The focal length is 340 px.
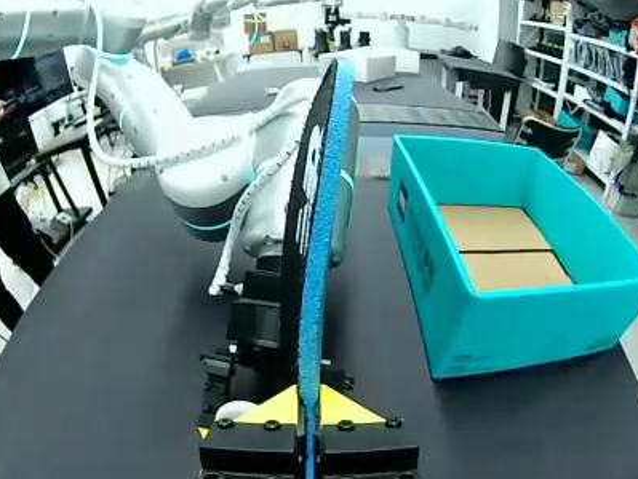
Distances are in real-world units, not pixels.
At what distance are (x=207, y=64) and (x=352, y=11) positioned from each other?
6.069 ft

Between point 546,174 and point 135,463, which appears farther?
point 546,174

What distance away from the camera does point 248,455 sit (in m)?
0.069

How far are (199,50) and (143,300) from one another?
4.362 meters

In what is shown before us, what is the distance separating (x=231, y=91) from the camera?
1618 millimetres

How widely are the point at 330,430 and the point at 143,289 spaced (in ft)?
1.570

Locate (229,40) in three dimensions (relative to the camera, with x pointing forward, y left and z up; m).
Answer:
(3.605, 1.100, 2.531)

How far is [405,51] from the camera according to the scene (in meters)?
2.008

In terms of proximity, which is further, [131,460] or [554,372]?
[554,372]

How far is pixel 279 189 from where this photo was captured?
280 millimetres

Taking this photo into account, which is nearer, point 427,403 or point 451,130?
point 427,403

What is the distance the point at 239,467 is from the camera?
69 millimetres

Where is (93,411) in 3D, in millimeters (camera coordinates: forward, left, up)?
(299, 273, -203)

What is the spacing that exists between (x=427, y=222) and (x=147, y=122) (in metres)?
0.384

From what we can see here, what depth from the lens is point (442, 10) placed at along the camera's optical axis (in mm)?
3312

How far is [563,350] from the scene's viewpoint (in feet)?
1.040

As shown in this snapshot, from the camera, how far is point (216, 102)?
4.710ft

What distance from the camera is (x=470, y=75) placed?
2652 millimetres

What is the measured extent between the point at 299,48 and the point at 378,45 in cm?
97.4

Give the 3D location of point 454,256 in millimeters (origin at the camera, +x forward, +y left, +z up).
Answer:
(293, -126, -14)

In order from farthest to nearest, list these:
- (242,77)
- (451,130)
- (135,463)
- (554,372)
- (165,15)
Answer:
1. (242,77)
2. (165,15)
3. (451,130)
4. (554,372)
5. (135,463)

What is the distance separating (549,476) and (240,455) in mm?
356

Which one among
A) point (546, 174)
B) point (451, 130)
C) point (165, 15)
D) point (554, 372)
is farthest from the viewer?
point (165, 15)
